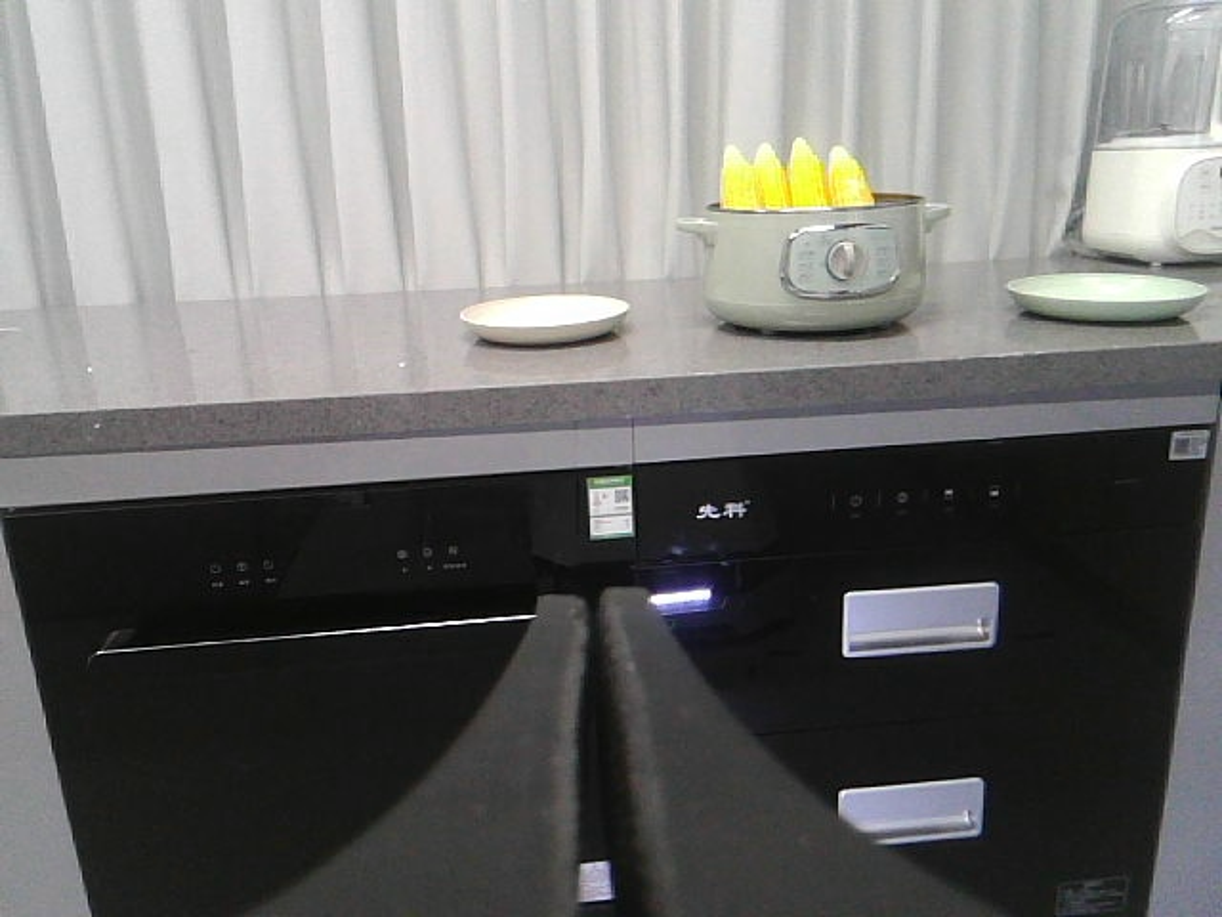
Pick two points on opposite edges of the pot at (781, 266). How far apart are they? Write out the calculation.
Real size ≈ 23.3 cm
Opposite edges: (704, 272), (923, 257)
Size in pixels = √((923 − 704)² + (272 − 257)²) = 220 px
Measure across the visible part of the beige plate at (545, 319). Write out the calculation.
Real size ≈ 17.7 cm
Opposite edges: (469, 325), (625, 313)
Size in pixels = √((625 − 469)² + (325 − 313)²) = 156 px
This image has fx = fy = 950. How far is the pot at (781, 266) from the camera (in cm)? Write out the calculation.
Distance = focal length × real size ÷ size in pixels = 950 × 23.3 ÷ 220 = 100.6 cm
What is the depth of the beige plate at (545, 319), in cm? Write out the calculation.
Distance = focal length × real size ÷ size in pixels = 950 × 17.7 ÷ 156 = 107.8 cm
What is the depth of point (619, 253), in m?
1.503
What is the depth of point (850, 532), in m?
0.949
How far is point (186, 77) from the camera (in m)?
1.373
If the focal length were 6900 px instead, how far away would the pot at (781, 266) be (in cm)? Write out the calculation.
Distance = focal length × real size ÷ size in pixels = 6900 × 23.3 ÷ 220 = 730.8 cm
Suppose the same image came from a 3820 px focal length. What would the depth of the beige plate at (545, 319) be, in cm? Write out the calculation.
Distance = focal length × real size ÷ size in pixels = 3820 × 17.7 ÷ 156 = 433.4 cm
